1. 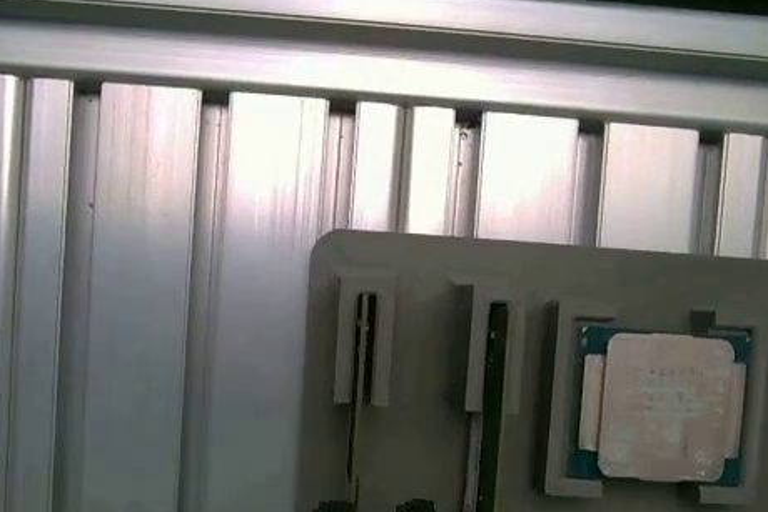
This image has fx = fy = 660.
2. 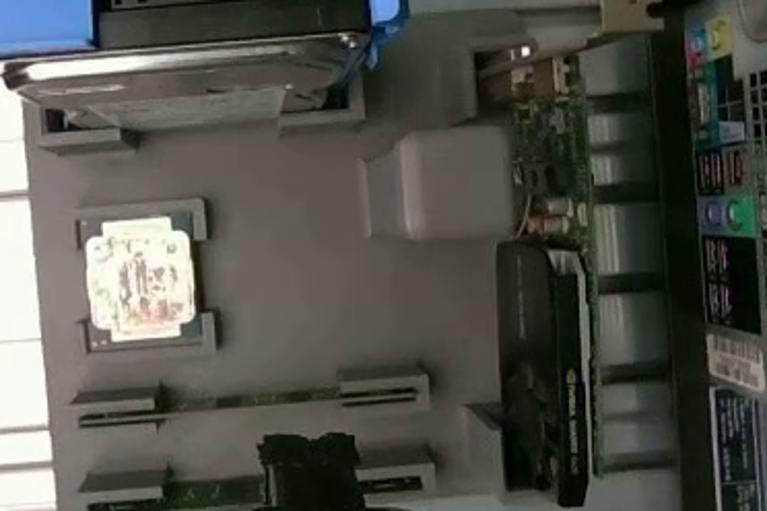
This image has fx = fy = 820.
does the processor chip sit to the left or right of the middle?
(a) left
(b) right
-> (a) left
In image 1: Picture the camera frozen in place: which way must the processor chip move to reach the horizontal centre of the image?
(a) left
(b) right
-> (a) left
